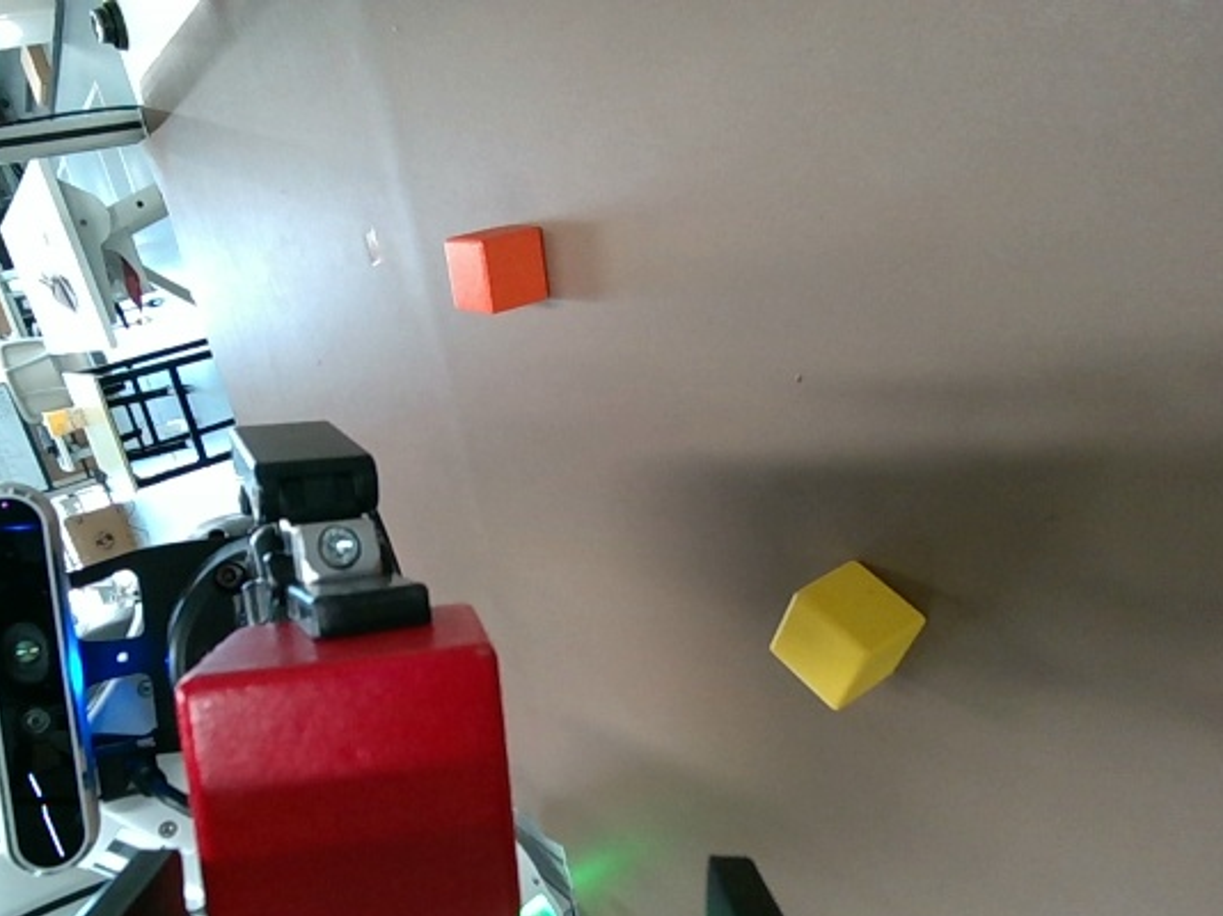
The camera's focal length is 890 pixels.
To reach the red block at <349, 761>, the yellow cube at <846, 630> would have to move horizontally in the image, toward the left.
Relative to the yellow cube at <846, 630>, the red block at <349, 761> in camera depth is closer.
